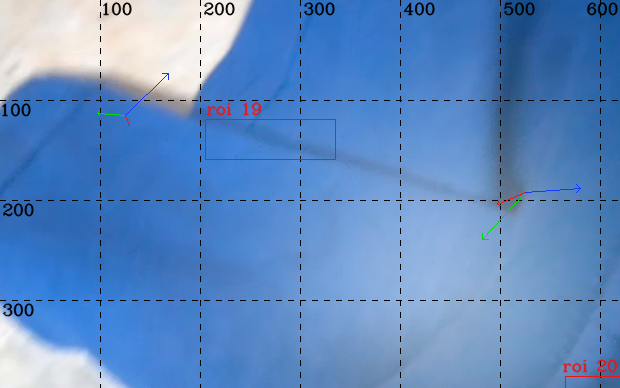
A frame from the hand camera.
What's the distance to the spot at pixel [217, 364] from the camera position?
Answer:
It's 12.0 centimeters away.
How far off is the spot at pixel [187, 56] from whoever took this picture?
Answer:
The depth is 13.3 centimeters.
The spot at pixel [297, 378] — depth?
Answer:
About 11.2 centimeters from the camera.
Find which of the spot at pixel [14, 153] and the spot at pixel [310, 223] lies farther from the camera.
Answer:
I'd go with the spot at pixel [14, 153].
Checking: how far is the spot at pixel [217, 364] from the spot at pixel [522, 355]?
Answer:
~6.6 centimeters
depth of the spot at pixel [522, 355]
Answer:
Its depth is about 9.0 centimeters.
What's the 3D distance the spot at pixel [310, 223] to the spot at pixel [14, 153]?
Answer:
Around 7.5 centimeters.
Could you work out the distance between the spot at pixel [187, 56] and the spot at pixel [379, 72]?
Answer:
Around 4.4 centimeters.
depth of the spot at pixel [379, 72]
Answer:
It's about 11.5 centimeters away.
